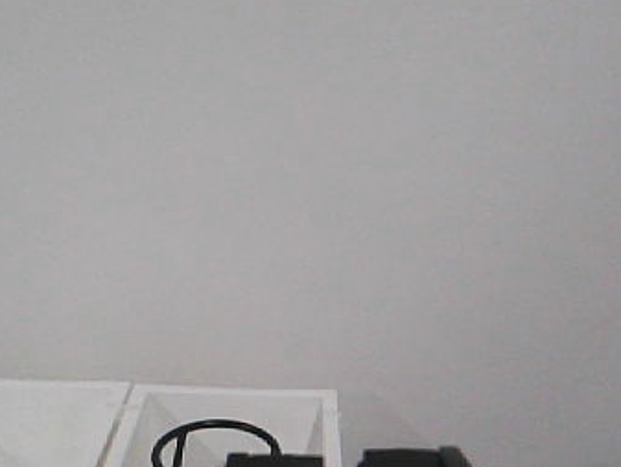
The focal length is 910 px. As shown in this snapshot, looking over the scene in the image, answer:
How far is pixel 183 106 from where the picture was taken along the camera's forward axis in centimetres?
69.2

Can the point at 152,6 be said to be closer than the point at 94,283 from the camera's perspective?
Yes

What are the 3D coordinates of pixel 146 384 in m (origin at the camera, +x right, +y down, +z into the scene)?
(-0.125, 0.116, 0.696)

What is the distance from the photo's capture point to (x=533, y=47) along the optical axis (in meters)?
0.676

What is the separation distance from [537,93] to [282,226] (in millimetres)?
219

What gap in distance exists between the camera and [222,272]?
732 millimetres

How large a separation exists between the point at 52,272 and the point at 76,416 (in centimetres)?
11.8

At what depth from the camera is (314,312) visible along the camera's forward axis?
2.432 feet

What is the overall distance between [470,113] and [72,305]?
35.1 cm

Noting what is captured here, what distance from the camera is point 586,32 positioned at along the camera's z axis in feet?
2.206

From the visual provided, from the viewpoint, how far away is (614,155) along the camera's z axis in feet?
2.295

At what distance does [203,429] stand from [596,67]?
39.0 cm

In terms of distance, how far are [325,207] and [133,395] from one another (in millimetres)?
204

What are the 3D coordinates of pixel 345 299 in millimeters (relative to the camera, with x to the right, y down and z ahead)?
(29, 54, 738)

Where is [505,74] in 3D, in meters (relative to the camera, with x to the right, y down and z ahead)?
(0.146, -0.119, 0.682)

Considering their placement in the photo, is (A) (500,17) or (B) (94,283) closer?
(A) (500,17)

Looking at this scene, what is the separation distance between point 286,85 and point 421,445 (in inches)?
12.95

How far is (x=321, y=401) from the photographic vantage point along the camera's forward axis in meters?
0.686

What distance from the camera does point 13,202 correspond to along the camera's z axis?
717 mm

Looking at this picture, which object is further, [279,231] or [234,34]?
[279,231]

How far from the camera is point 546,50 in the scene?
67.7 cm
